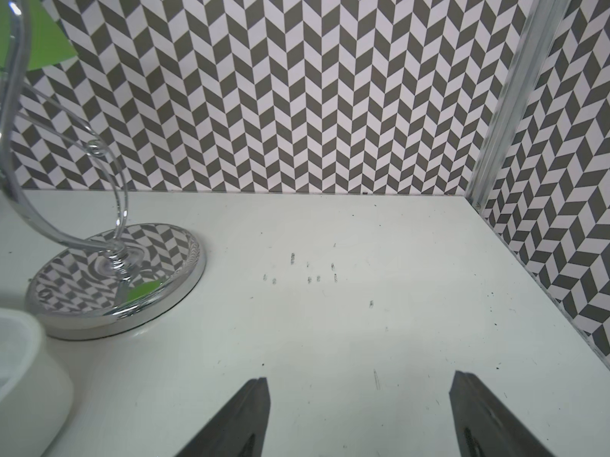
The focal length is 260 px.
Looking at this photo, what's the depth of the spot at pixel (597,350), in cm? roughly 23.8 cm
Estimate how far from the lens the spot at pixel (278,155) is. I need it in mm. roughly 471 mm
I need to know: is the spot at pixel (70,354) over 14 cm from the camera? yes
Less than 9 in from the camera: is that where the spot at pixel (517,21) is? no
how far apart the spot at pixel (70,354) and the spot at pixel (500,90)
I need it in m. roughly 0.617 m
